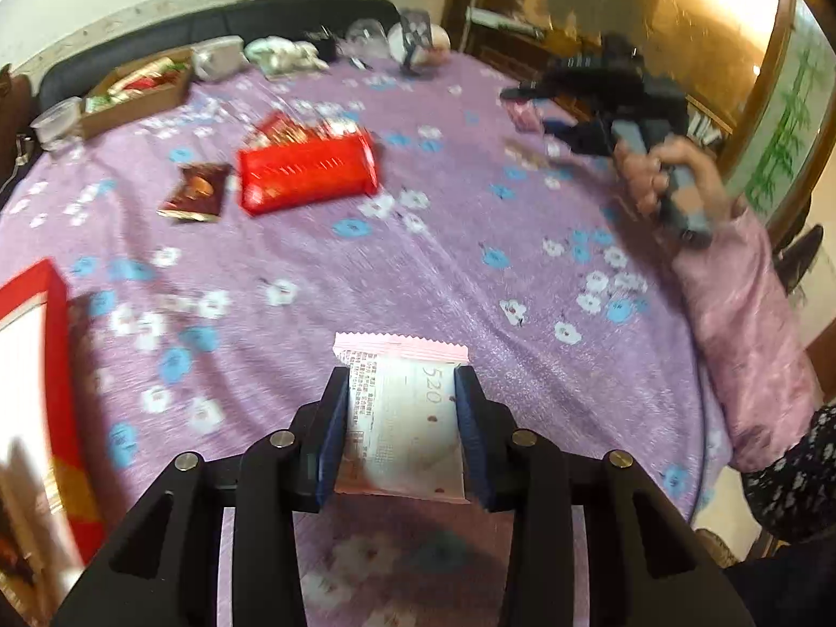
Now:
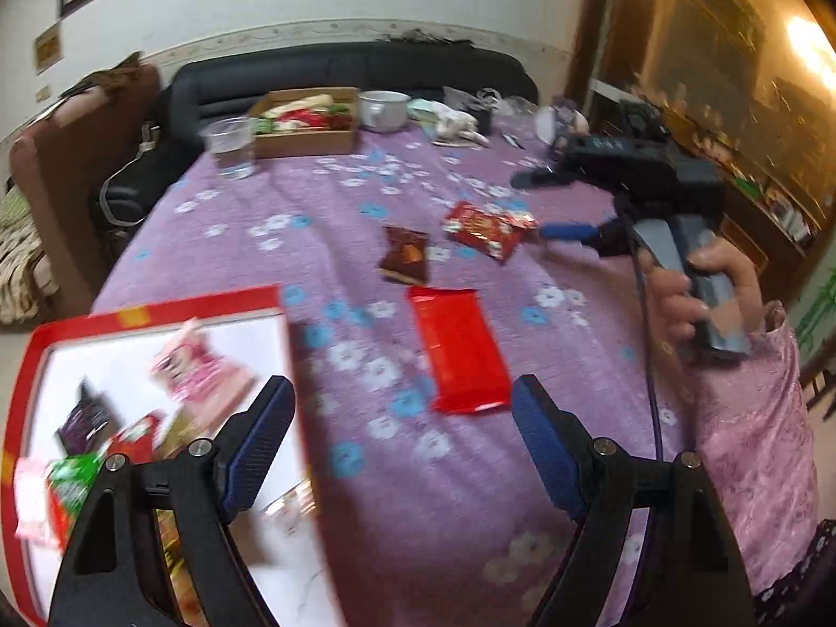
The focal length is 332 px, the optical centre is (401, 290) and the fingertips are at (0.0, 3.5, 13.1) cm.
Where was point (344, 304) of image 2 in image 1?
[126, 261]
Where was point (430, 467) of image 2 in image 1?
[205, 447]
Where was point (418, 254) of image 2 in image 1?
[207, 187]
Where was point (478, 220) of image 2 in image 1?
[288, 137]
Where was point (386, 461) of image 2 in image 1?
[159, 442]
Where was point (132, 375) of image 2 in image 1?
out of view
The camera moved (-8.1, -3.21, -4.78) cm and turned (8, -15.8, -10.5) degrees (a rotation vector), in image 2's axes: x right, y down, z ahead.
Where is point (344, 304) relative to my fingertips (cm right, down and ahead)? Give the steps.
In image 1: (126, 261)
Lens distortion: too large to triangulate
Estimated depth ≈ 24.8 cm
Right of the camera ≈ -4.4 cm
Down from the camera ≈ 1.1 cm
Offset = (right, down, depth) - fingertips = (-4.4, 1.1, 24.8) - (0.0, 3.5, 13.1) = (-4.4, -2.4, 11.7) cm
Is that point where the fingertips would close? no
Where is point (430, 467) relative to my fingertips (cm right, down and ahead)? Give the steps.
In image 1: (205, 447)
Lens distortion: too large to triangulate
Estimated depth ≈ 17.3 cm
Right of the camera ≈ 1.6 cm
Down from the camera ≈ 10.3 cm
Offset = (right, down, depth) - fingertips = (1.6, 10.3, 17.3) - (0.0, 3.5, 13.1) = (1.6, 6.8, 4.2) cm
Is that point where the fingertips would close? no
